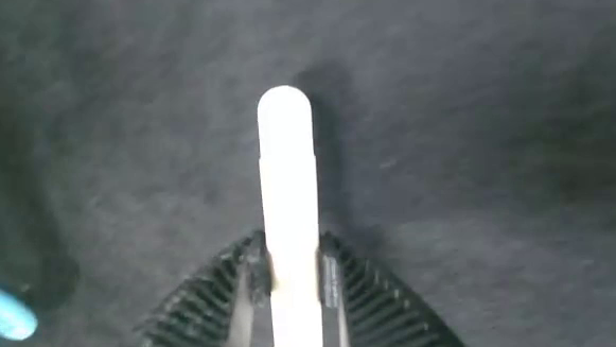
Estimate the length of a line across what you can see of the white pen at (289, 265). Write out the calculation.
Actual size ≈ 1.2 cm
Opposite edges: (272, 266), (317, 264)
Apparent size = sqrt((317 - 272)^2 + (266 - 264)^2) = 45 px
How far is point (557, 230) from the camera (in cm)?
12.5
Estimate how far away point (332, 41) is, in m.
0.10
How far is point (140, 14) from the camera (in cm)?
10.4
